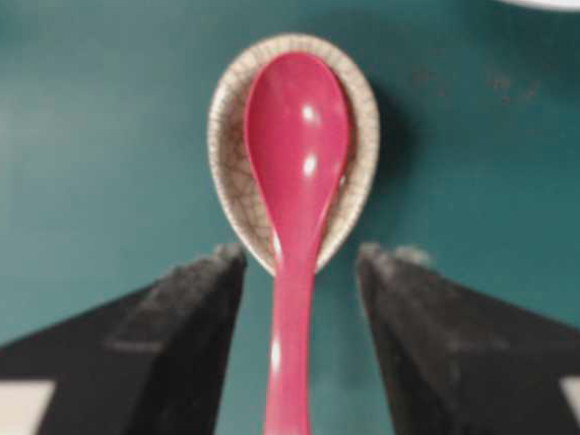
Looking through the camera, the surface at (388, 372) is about 13.1cm away.
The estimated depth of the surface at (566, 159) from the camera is 26.4cm.
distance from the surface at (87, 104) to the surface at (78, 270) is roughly 7.0cm
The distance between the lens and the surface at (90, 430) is 7.7cm.
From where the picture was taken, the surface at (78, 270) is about 27.7cm away.
